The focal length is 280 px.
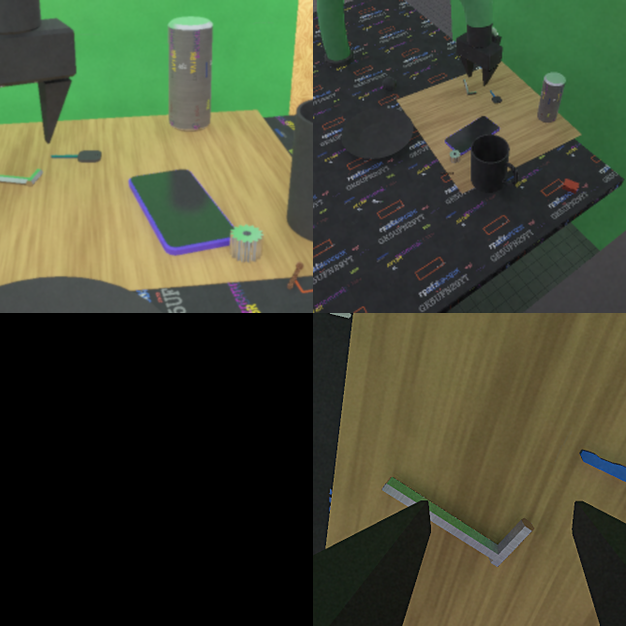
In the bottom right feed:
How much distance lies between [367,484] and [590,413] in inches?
4.28

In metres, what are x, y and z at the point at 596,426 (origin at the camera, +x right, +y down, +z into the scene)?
(0.056, -0.019, 0.118)

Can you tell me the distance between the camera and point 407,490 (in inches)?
5.36

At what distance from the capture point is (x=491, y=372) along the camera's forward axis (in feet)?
0.380

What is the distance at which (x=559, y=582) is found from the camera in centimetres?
15.3

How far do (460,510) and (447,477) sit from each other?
0.019 metres

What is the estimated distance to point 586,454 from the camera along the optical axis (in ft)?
0.396

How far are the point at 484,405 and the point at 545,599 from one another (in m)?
0.114

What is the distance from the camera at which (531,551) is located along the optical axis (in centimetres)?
14.7

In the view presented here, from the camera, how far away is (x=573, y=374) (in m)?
0.112

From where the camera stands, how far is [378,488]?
0.144m

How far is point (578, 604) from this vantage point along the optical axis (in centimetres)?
15.7

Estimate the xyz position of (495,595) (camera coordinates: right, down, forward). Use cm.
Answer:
(1.5, 7.1, 16.2)

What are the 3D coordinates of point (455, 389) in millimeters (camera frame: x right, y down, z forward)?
(-6, -34, 120)

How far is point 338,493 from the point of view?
14.7 centimetres

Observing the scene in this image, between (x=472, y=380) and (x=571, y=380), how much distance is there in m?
0.041
